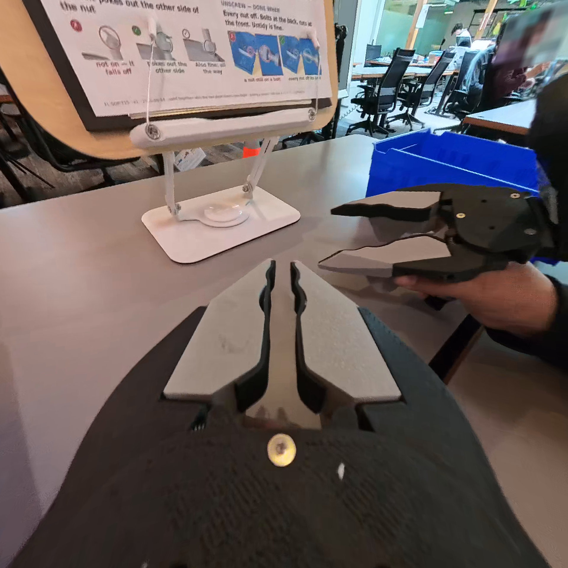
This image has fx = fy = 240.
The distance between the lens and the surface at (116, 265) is 30.6 cm.
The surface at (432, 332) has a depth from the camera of 25.6 cm.
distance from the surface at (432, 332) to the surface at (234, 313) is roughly 24.6 cm
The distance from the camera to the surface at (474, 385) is 21.7 cm.
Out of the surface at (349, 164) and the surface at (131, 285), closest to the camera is the surface at (131, 285).
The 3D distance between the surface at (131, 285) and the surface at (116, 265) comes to 4.9 cm.
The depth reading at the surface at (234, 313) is 9.2 cm.
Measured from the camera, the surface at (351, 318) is 9.0 cm away.
